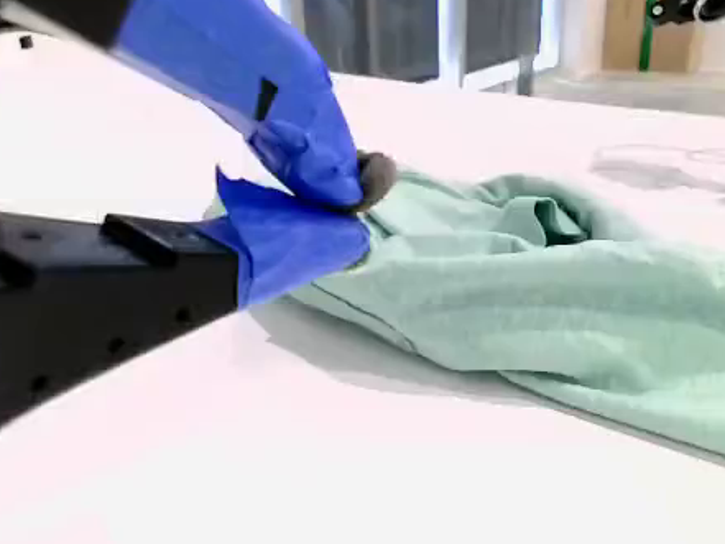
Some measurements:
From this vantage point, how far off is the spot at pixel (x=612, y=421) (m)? Close to 0.197 m.
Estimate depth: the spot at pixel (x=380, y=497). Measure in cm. It's about 17.6 cm away.
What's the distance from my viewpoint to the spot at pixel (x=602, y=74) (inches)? The depth is 136.0 in.
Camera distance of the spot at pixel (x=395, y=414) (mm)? It's roughly 209 mm from the lens.
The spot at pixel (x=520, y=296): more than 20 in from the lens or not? no
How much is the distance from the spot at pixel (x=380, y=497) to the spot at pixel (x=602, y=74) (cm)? They're about 368.4 cm apart.
